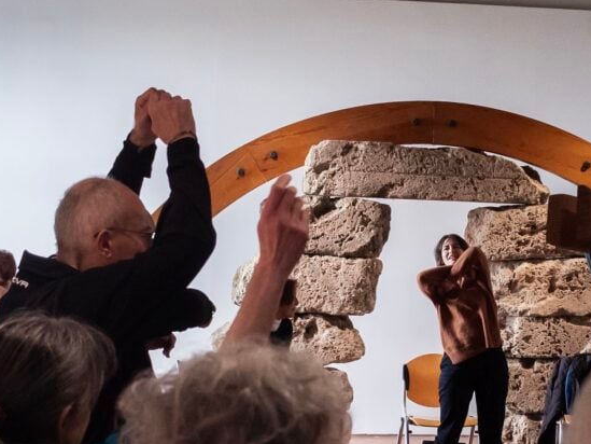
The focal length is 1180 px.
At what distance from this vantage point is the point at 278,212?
193cm

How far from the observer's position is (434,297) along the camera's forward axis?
6586mm

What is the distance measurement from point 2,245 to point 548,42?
4.56 meters

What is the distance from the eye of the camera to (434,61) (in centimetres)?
942

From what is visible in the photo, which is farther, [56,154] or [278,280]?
[56,154]

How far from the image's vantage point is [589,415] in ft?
2.31

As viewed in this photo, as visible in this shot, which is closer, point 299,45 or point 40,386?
point 40,386

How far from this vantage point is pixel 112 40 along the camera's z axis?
30.6ft

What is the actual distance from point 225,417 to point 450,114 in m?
6.01

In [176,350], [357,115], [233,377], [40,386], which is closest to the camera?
[233,377]

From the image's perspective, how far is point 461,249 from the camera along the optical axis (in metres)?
6.82

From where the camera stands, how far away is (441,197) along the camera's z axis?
746 centimetres

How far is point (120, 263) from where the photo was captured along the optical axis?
90.8 inches

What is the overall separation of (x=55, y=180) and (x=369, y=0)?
9.20 ft

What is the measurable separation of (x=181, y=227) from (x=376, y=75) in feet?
24.0

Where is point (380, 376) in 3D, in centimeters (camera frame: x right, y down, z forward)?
(68, 124, 944)

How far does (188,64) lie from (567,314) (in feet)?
11.8

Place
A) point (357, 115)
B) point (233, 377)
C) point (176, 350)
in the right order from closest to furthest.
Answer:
1. point (233, 377)
2. point (357, 115)
3. point (176, 350)

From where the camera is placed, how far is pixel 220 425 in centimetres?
122

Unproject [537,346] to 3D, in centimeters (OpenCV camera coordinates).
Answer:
(160, 82, 769)

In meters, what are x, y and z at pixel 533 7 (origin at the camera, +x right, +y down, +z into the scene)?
(1.93, -1.75, 9.53)

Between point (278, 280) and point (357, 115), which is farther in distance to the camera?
point (357, 115)

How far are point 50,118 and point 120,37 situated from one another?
81cm
